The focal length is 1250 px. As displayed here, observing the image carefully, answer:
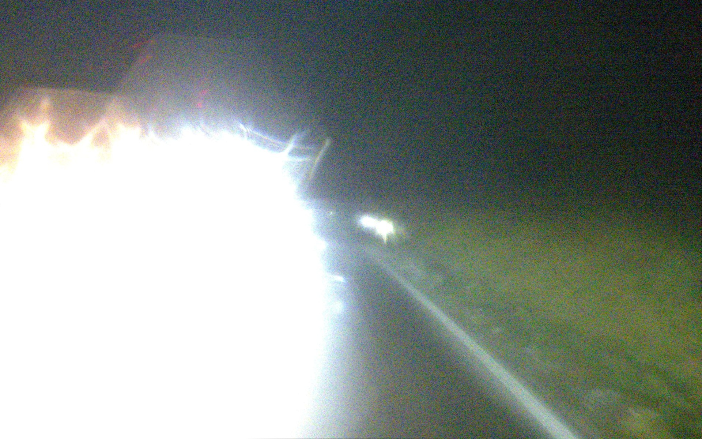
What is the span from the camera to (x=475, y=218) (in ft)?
121

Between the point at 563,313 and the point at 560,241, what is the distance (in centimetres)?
700

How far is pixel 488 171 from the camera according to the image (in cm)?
4774

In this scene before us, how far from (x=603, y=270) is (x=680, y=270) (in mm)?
2497

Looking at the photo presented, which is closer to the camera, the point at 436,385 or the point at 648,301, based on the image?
the point at 436,385

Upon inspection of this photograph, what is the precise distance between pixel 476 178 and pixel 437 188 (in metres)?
11.7

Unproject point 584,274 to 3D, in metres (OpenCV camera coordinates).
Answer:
(3.62, 0.91, 19.23)

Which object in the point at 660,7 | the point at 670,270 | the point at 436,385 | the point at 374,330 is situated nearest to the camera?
the point at 436,385

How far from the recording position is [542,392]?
10069 mm

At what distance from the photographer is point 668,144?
84.2ft

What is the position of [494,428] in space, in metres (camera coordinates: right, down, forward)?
(1.00, 1.45, 8.58)

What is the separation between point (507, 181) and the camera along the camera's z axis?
37.8 meters

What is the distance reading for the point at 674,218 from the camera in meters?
18.7

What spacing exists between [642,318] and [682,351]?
2.49 metres

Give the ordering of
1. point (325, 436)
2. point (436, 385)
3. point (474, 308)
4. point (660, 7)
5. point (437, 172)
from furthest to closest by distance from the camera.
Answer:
point (437, 172) > point (660, 7) > point (474, 308) > point (436, 385) > point (325, 436)

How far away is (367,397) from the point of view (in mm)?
9620

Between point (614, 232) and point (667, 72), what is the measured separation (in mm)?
3104

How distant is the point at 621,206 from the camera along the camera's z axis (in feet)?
72.8

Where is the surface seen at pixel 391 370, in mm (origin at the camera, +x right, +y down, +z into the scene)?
(373, 1360, 11052)

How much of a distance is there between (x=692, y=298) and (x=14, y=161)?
55.3 feet

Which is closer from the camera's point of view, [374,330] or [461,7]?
[374,330]

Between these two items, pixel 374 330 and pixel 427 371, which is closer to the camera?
pixel 427 371

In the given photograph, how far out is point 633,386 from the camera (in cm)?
1031
